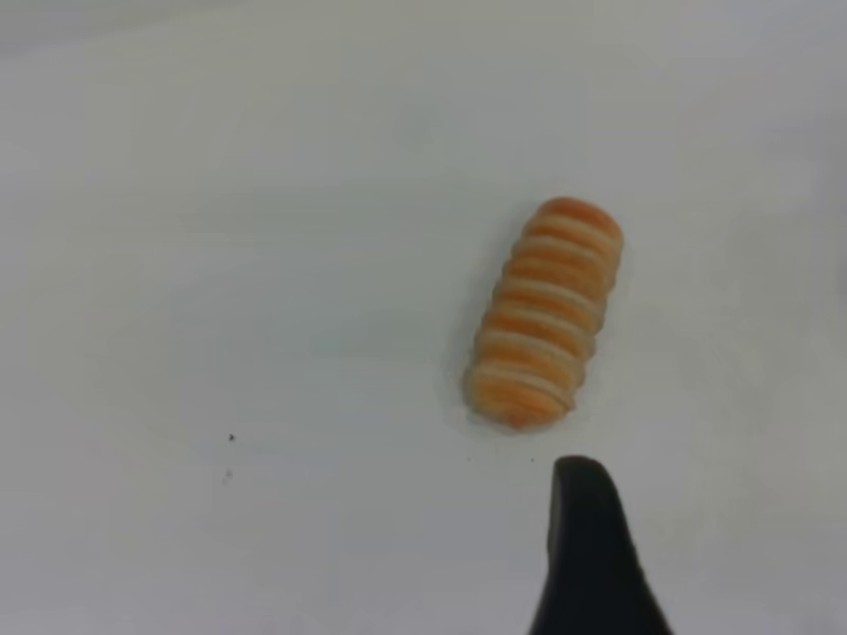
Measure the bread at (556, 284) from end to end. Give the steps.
Physical size ≈ 12.9 cm
Edges: (505, 424), (586, 203)
Size in the image = √((586 - 505)² + (424 - 203)²) = 235 px
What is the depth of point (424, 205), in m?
0.50
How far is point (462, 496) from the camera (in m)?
0.41
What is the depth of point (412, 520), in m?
0.40
